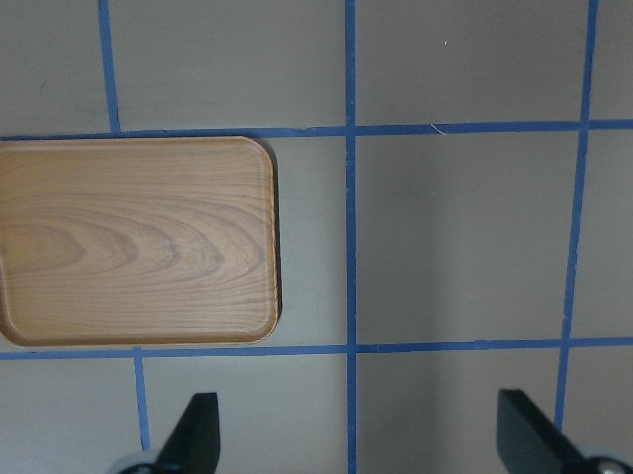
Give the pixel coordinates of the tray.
(139, 242)
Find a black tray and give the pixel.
Not in view.
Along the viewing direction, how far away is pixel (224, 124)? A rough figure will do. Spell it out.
Forty-seven centimetres.
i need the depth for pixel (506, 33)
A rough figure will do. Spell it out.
Forty-six centimetres.
